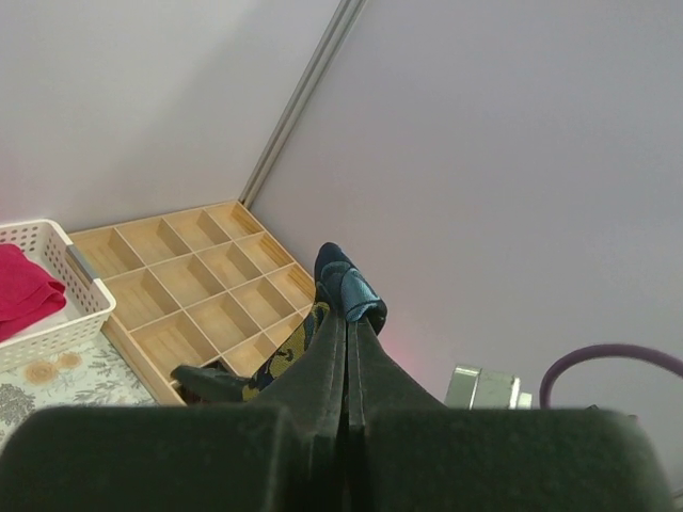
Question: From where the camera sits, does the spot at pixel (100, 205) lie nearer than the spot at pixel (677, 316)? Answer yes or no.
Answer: no

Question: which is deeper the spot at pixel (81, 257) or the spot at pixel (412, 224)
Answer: spot at pixel (412, 224)

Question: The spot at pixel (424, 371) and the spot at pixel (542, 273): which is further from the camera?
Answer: spot at pixel (424, 371)

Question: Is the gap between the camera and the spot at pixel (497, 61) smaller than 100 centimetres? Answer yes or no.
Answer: yes

